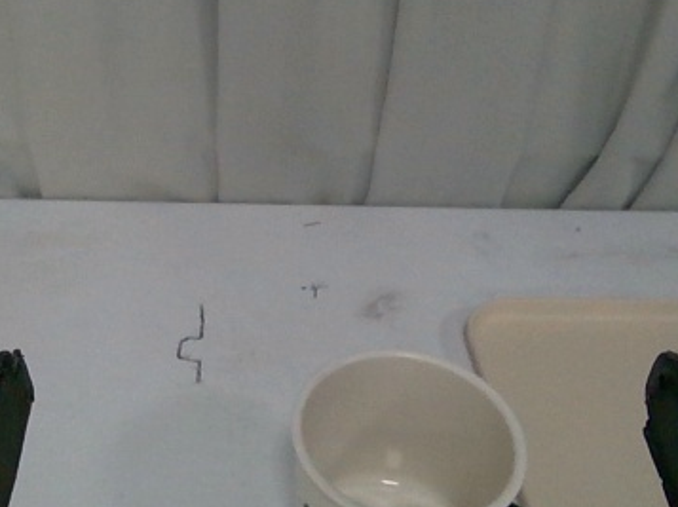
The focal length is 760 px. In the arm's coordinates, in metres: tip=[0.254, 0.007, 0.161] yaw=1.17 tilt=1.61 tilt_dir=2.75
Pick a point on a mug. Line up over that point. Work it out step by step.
Mug: at (405, 494)
Where the gripper would land: below the picture
Error right in the picture ≈ 0.076 m
Error up in the picture ≈ 0.191 m
Picture right, in the arm's axes = (cos(yaw), sin(yaw)) = (cos(1.17), sin(1.17)) = (0.390, 0.921)
Picture up, in the arm's axes = (-sin(yaw), cos(yaw)) = (-0.921, 0.390)
Move = error right × picture right + error up × picture up = 0.076 × (0.390, 0.921) + 0.191 × (-0.921, 0.390) = (-0.146, 0.144) m
New position = tip + move = (0.254, 0.007) + (-0.146, 0.144) = (0.108, 0.151) m
Length of the move = √((-0.146)² + 0.144²) = 0.205 m
Already lined up (within 0.02 m)? 0.205 ≥ 0.02, so no
